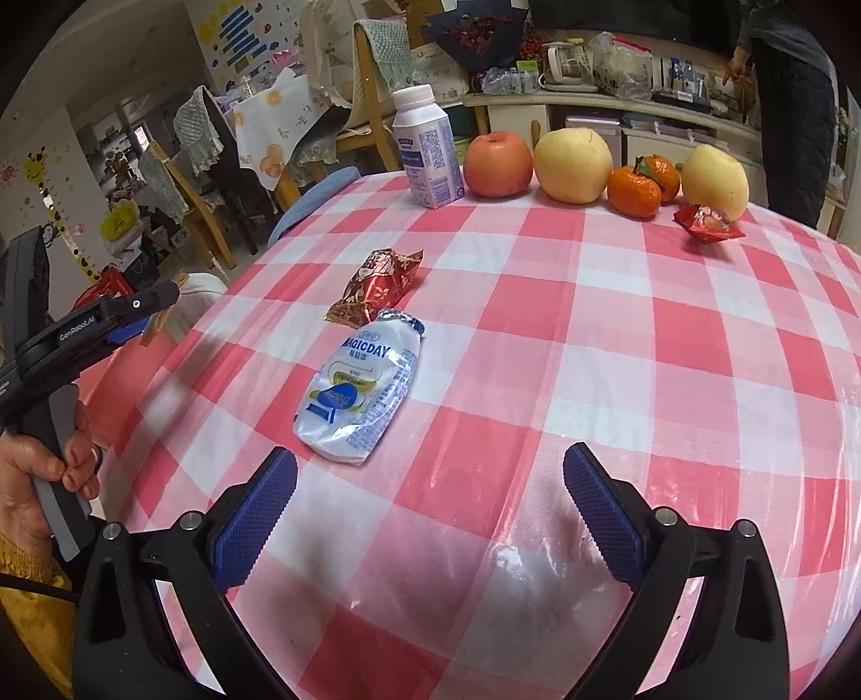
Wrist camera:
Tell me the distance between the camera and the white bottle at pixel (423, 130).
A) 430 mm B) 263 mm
B
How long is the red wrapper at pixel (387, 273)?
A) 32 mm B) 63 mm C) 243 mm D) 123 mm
B
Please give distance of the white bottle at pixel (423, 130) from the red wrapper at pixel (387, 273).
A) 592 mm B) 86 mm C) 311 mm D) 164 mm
D
